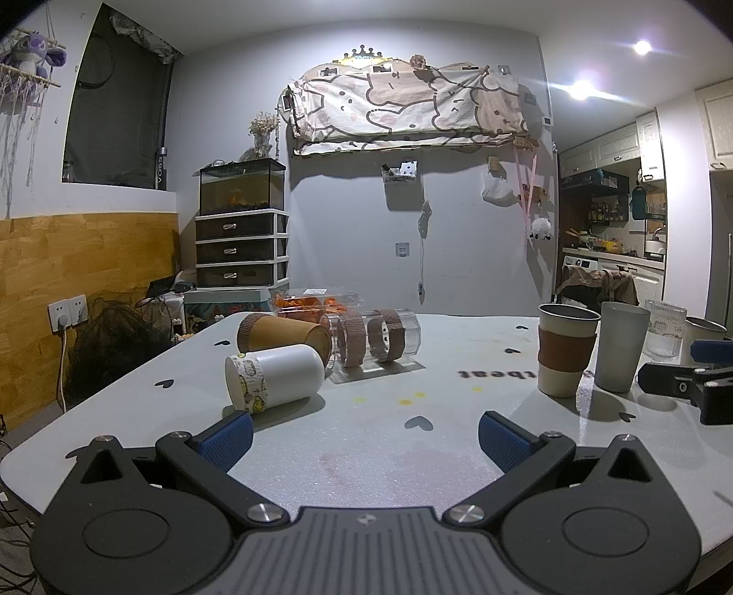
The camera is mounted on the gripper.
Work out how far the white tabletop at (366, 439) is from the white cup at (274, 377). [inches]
about 4 inches
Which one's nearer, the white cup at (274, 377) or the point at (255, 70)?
the white cup at (274, 377)
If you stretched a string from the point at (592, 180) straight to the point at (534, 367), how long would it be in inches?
about 117 inches
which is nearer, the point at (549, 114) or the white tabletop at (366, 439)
the white tabletop at (366, 439)
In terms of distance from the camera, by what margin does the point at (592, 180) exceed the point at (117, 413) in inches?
about 80 inches
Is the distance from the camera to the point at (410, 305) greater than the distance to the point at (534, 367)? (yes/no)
yes
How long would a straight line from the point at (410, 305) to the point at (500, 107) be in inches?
about 36 inches
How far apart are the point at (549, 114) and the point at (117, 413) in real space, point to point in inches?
about 66 inches
